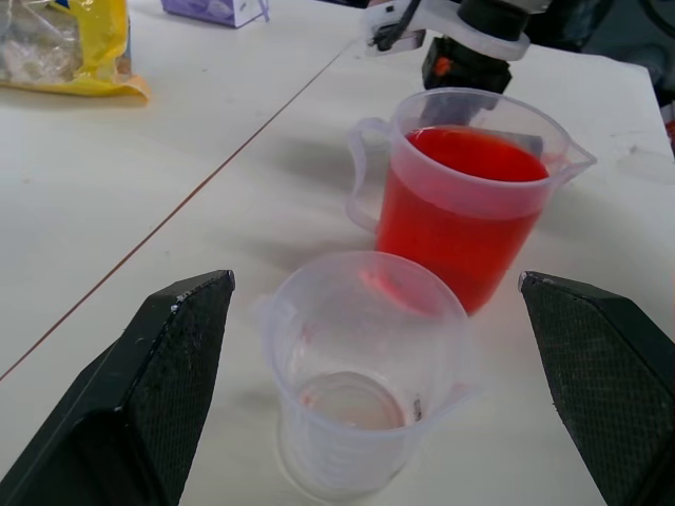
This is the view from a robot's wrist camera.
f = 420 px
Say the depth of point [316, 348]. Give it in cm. In this image, the depth of point [316, 348] is roughly 20.6 centimetres.
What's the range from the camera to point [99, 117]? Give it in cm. From where the picture was taken, point [99, 117] is about 34.7 centimetres away.
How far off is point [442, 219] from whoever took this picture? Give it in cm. Seen from the camera, point [442, 219] lies at a depth of 18.4 centimetres.
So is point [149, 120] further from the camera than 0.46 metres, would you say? no
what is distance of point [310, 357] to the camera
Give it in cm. Relative to the camera, point [310, 357] sits at a depth of 20.2 centimetres.
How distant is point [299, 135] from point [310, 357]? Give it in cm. Measured in 3D, the distance from point [310, 357] to point [299, 135] is 21.9 centimetres.
